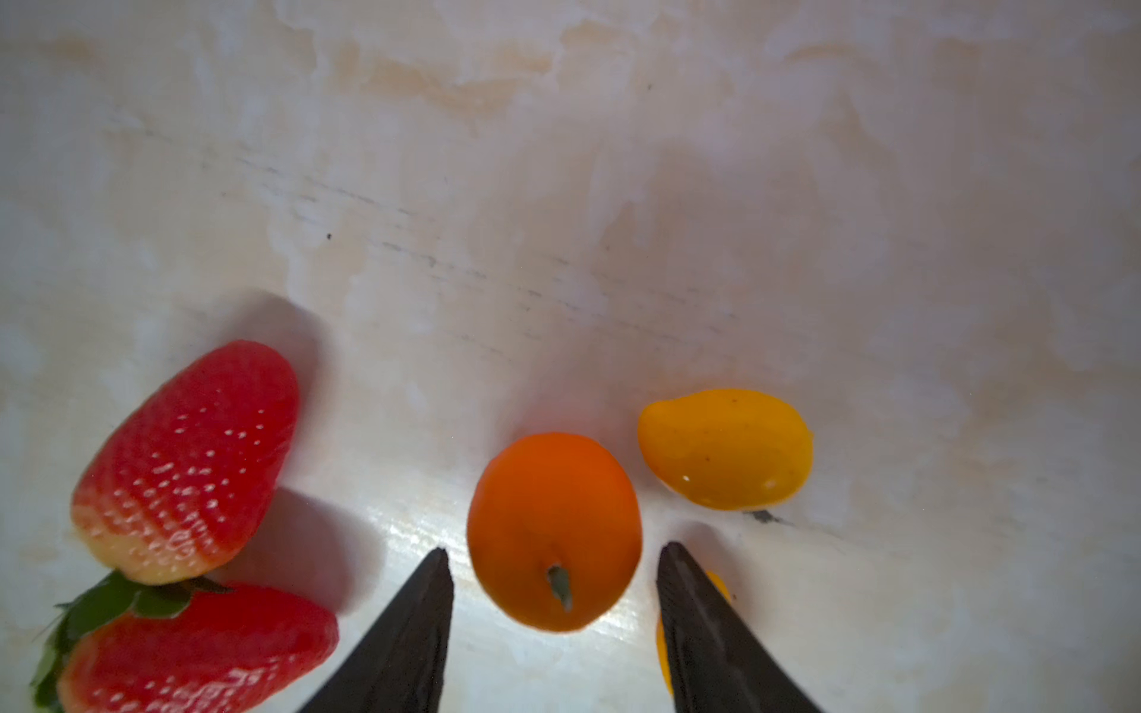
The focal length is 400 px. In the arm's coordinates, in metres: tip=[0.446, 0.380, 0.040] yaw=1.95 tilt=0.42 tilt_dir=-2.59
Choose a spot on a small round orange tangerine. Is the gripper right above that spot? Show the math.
Small round orange tangerine: at (554, 512)
Spot straight below the gripper: (559, 572)
Error right in the image ≈ -0.001 m
Error up in the image ≈ 0.017 m
Image right, in the arm's axes = (cos(yaw), sin(yaw)) = (cos(1.95), sin(1.95)) = (-0.370, 0.929)
Image up, in the arm's axes = (-sin(yaw), cos(yaw)) = (-0.929, -0.370)
Move = error right × image right + error up × image up = -0.001 × (-0.370, 0.929) + 0.017 × (-0.929, -0.370) = (-0.015, -0.007) m
Goal = tip + move = (0.446, 0.380) + (-0.015, -0.007) = (0.431, 0.373) m
Distance to move = √((-0.015)² + (-0.007)²) = 0.017 m
Lined up (within 0.02 m)? 0.017 < 0.02, so yes
